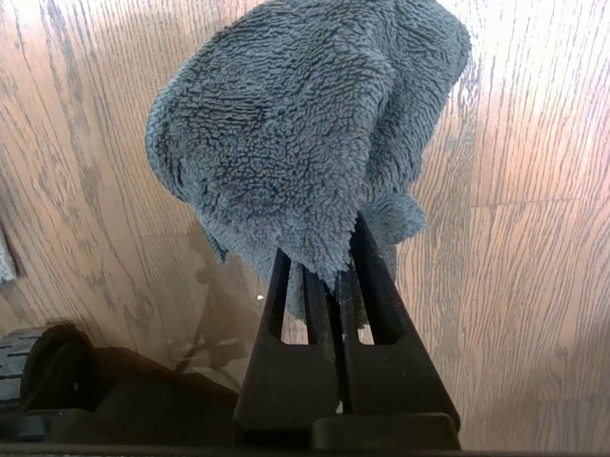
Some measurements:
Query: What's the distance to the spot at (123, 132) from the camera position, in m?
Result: The spot at (123, 132) sits about 0.435 meters away.
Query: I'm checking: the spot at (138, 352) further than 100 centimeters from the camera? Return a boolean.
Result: false
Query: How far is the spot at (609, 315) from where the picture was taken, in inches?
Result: About 21.3 inches from the camera.
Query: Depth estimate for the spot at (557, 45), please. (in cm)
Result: Depth: 41.3 centimeters.
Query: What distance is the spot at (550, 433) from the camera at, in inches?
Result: Roughly 24.3 inches.
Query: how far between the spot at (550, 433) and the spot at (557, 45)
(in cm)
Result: My estimate is 54.0 centimeters.
